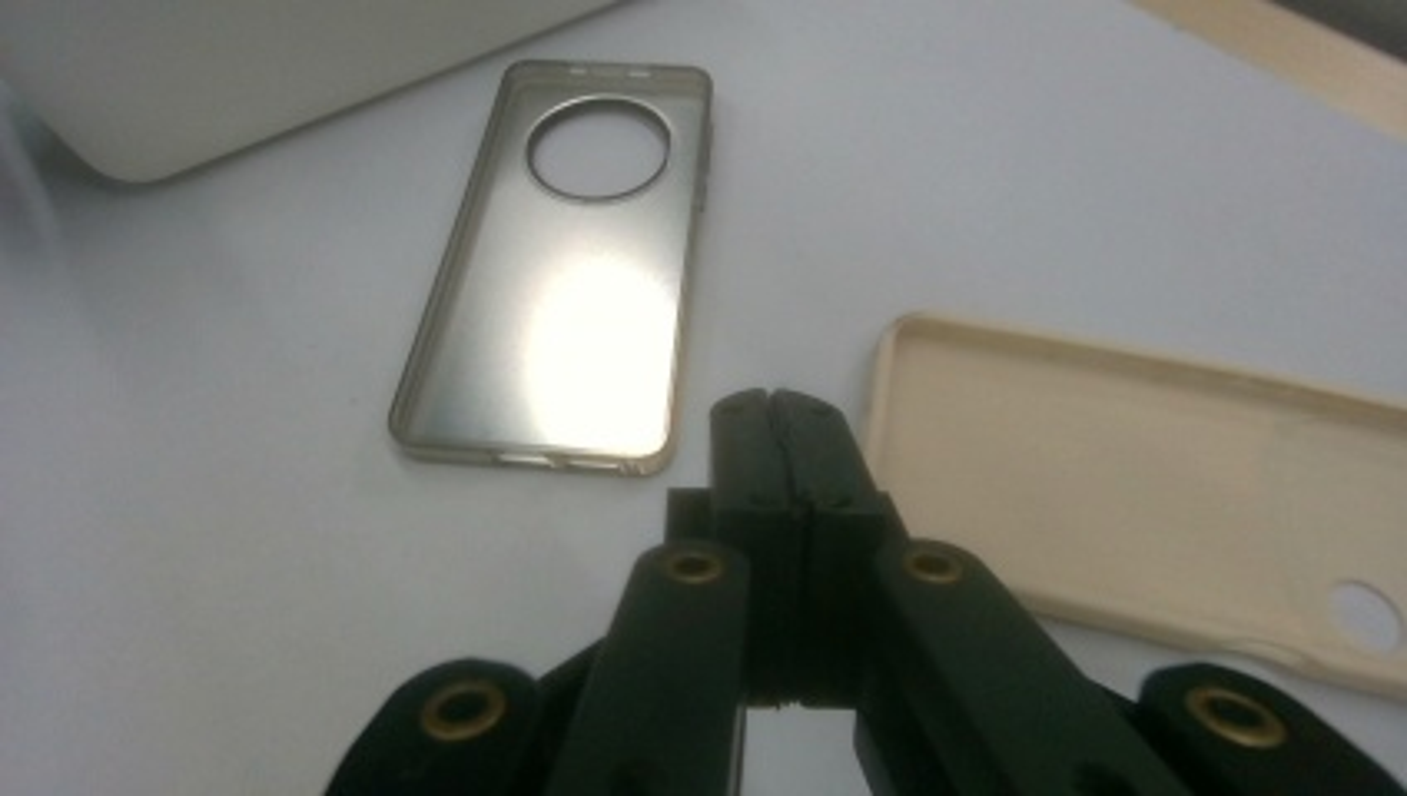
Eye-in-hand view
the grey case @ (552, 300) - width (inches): 3
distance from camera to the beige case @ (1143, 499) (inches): 7
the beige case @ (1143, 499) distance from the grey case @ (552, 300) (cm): 18
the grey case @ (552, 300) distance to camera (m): 0.23
